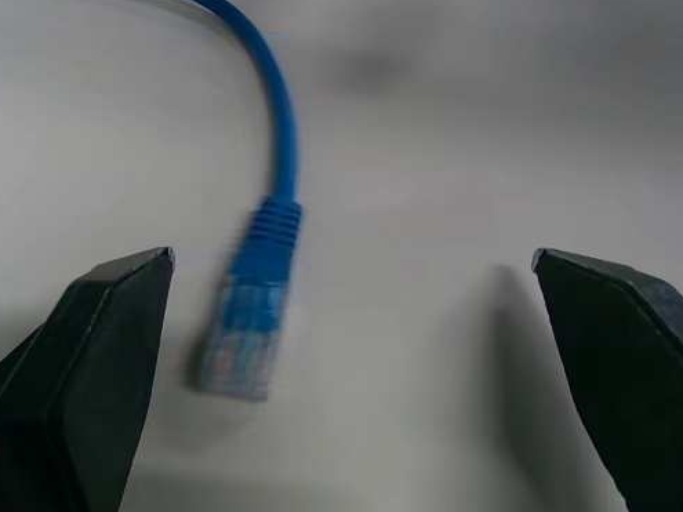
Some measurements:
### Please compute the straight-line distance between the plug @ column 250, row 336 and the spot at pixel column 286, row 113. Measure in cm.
5.4 cm

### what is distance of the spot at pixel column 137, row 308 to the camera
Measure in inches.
3.1 in

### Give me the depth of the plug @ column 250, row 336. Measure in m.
0.094 m

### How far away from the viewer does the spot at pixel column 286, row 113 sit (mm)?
122 mm

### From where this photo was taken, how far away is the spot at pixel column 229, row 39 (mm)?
139 mm

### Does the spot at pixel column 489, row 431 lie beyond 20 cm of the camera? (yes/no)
No

